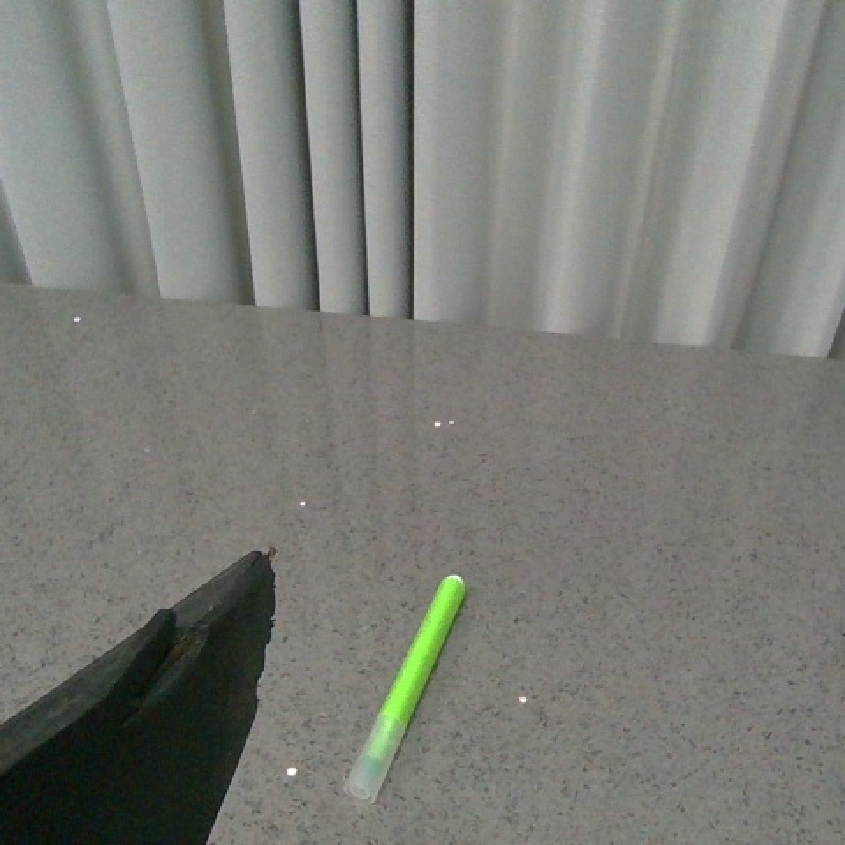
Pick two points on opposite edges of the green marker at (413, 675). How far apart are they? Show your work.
True span: about 12.9 cm
Endpoints: (357, 796), (460, 578)
Span in the image = sqrt((460 - 357)^2 + (796 - 578)^2) = 241 px
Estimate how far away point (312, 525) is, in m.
0.457
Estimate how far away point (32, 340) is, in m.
0.663
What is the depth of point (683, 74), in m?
0.599
